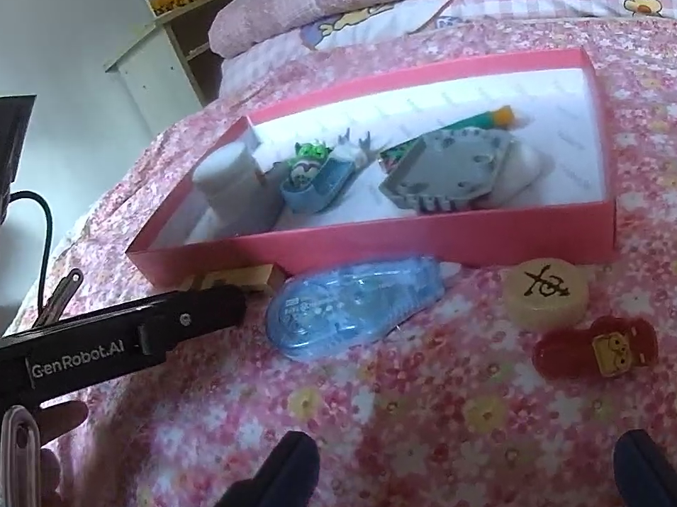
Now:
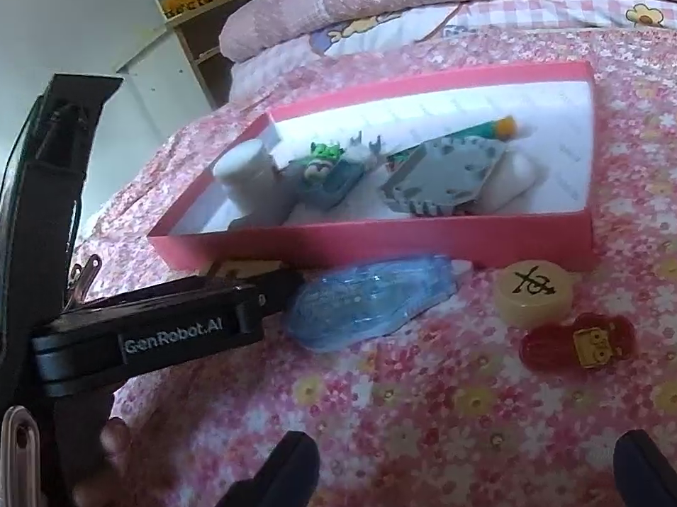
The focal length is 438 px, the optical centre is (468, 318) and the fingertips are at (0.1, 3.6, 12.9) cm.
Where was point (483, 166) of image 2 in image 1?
[490, 157]
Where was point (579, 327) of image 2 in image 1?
[598, 332]
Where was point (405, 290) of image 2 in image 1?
[391, 295]
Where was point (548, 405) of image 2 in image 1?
[565, 416]
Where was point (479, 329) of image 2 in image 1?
[488, 334]
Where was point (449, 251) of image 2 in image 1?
[442, 251]
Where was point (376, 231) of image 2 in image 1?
[371, 232]
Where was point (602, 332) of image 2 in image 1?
[623, 337]
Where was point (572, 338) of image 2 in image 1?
[591, 344]
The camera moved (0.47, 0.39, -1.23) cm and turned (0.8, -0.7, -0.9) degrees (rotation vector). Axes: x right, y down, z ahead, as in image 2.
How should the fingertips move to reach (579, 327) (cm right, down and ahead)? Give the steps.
In image 1: (598, 332)
Lens distortion: small
Corrected for the turn = (598, 332) rotated by (-0.8, 0.7, 0.9) degrees = (604, 340)
Disparity in x = 604 − 579 = 25 px
Pixels from centre = 604 − 468 = 136 px
Depth = (focal length × move right − pixels from centre × move ahead) / disparity = (438 × 0.47 − 136 × (-1.23)) / 25 = (205.86 − (-167.28)) / 25 = 373.14 / 25 = 14.9 cm
Right of the camera = (x − centre x) × depth / focal length = (579 − 468) × 14.9 / 438 = 3.8 cm
Down from the camera = (y − centre y) × depth / focal length = (327 − 318) × 14.9 / 438 = 0.3 cm
Offset = (right, down, depth) − fingertips = (3.8, 0.3, 14.9) − (0.1, 3.6, 12.9) = (3.7, -3.3, 2.0) cm
Would closing now pinch that exact spot? no
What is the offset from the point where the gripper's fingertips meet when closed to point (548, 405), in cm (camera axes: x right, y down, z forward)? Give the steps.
In image 1: (565, 416)
Lens distortion: too large to triangulate
Depth ≈ 14.4 cm
Right of the camera ≈ 2.7 cm
Down from the camera ≈ 3.0 cm
Offset = (right, down, depth) − fingertips = (2.7, 3.0, 14.4) − (0.1, 3.6, 12.9) = (2.6, -0.6, 1.5) cm
Would closing now pinch that exact spot? no
